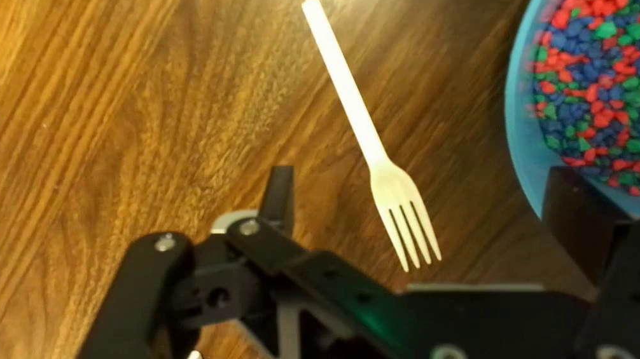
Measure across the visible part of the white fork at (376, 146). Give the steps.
Physical size ≈ 14.4 cm
Endpoints: (318, 0), (414, 241)
Size in the image = sqrt((414 - 318)^2 + (241 - 0)^2) = 259 px
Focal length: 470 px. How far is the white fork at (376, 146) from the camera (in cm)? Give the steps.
Depth = focal length * physical size / size in the image = 470 * 14.4 / 259 = 26.1 cm
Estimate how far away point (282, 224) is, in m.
0.127
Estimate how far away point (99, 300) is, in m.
0.299
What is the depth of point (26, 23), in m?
0.259
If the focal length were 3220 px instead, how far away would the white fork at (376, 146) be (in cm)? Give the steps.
Depth = focal length * physical size / size in the image = 3220 * 14.4 / 259 = 179.0 cm
